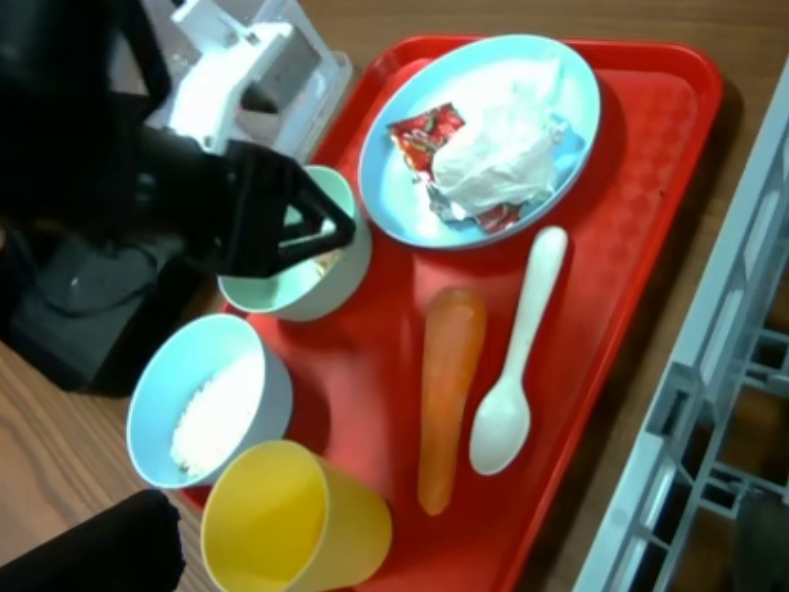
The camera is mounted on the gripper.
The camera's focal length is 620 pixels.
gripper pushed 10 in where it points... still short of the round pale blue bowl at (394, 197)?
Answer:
yes
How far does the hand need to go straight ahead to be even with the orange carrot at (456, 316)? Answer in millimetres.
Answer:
251 mm
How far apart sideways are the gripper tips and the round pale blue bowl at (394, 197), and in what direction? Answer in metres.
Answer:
left by 0.047 m
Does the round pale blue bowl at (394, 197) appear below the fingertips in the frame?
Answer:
no
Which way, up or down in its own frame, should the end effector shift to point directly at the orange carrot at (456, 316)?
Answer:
down
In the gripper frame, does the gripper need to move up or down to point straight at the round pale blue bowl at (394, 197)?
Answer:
down
